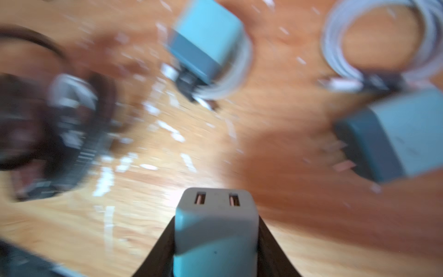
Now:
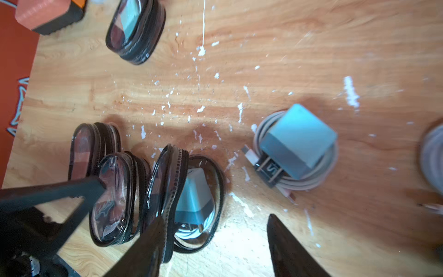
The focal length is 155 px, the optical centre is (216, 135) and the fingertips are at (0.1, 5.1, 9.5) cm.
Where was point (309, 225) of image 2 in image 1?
[231, 134]
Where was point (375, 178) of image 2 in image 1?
[286, 73]
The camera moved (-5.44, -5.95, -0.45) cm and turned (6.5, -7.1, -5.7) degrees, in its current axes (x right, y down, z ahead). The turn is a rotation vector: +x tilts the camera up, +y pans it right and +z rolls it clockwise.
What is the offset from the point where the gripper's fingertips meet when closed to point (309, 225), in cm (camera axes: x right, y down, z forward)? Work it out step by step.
In image 1: (231, 134)
Lens distortion: small, but non-square pixels can throw off triangulation
Depth by eye ≈ 14.0 cm
Right of the camera ≈ 8.4 cm
Down from the camera ≈ 7.6 cm
From the fingertips = (right, down, depth) - fingertips = (8.4, 7.6, 14.0) - (0.1, 5.1, 9.5) = (8.3, 2.5, 4.5) cm
Between the fingers? no
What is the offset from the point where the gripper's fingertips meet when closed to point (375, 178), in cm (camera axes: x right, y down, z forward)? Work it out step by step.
In image 1: (286, 73)
Lens distortion: small, but non-square pixels can throw off triangulation
Depth by eye ≈ 12.7 cm
Right of the camera ≈ 13.1 cm
Down from the camera ≈ 3.3 cm
From the fingertips = (right, down, depth) - fingertips = (13.1, 3.3, 12.7) - (0.1, 5.1, 9.5) = (13.0, -1.8, 3.2) cm
Between the fingers? no
